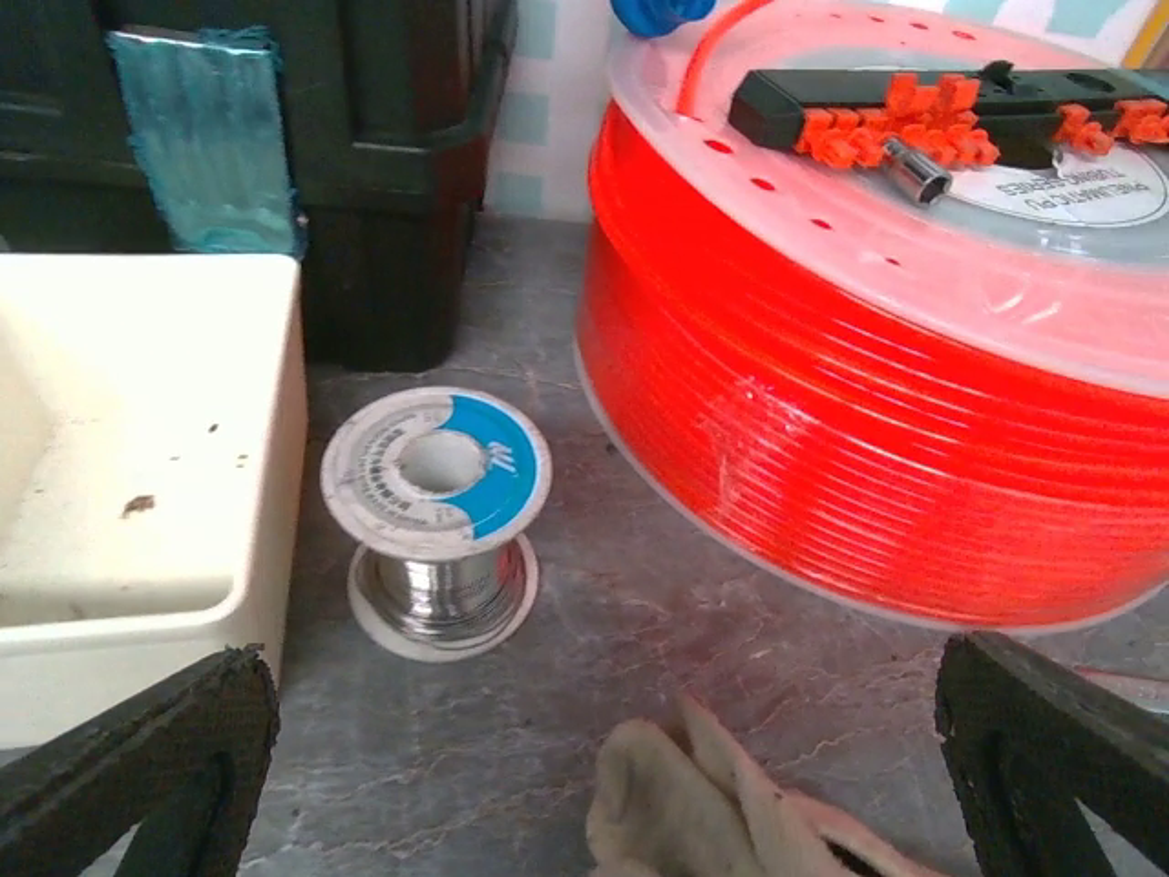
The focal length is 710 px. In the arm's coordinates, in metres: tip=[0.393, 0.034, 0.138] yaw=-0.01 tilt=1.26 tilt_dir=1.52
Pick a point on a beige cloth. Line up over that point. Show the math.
Beige cloth: pixel (731, 806)
Spot straight below the gripper: below the picture
Gap right in the picture ≈ 0.044 m
Gap up in the picture ≈ 0.010 m
Picture right, in the arm's axes = (cos(yaw), sin(yaw)) = (cos(-0.01), sin(-0.01)) = (1.000, -0.010)
Picture up, in the arm's axes = (-sin(yaw), cos(yaw)) = (0.010, 1.000)
Move = gap right * picture right + gap up * picture up = 0.044 * (1.000, -0.010) + 0.010 * (0.010, 1.000) = (0.044, 0.010) m
New position = tip + move = (0.393, 0.034) + (0.044, 0.010) = (0.437, 0.044) m
Distance to move = sqrt(0.044^2 + 0.010^2) = 0.045 m
Lined up to begin with (within 0.02 m)? 0.045 >= 0.02, so no
